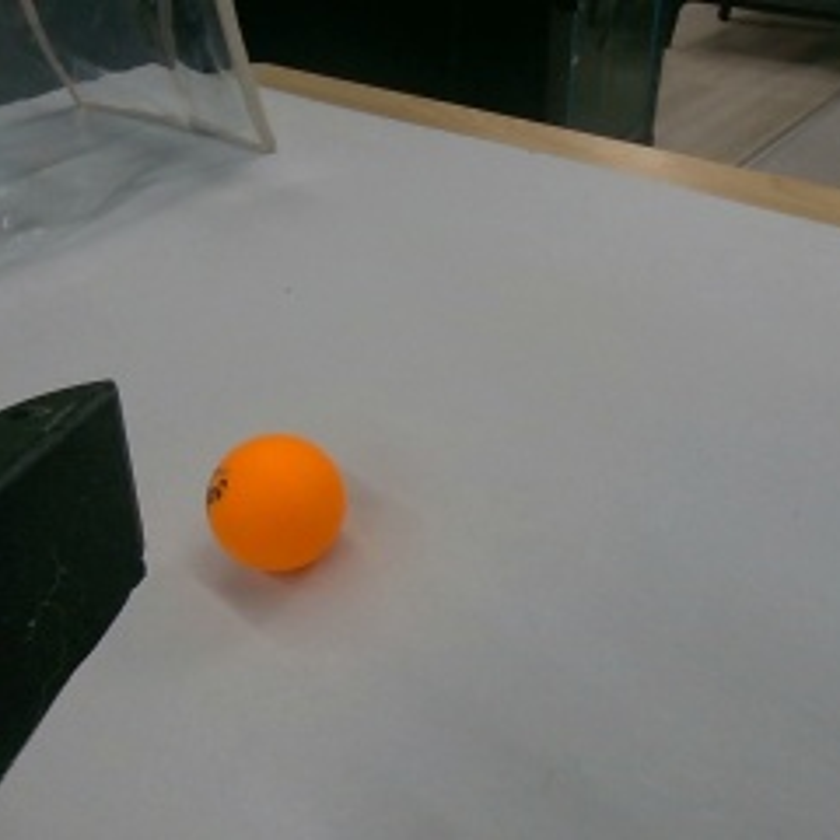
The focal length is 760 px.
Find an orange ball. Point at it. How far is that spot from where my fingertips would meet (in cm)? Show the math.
Where the fingertips would meet: at (517, 464), depth ≈ 11.2 cm
Orange ball: at (274, 495), depth ≈ 21.0 cm
Ahead = object depth - fingertip depth = 21.0 - 11.2 = 9.8 cm
Right of the fingertips ≈ -5.9 cm
Down from the fingertips ≈ 1.4 cm
Distance = sqrt(ahead^2 + right^2 + down^2) = sqrt(9.8^2 + (-5.9)^2 + 1.4^2) = 11.5 cm
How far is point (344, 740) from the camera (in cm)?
18.9
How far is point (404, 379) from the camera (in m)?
0.305
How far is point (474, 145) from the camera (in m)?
0.501
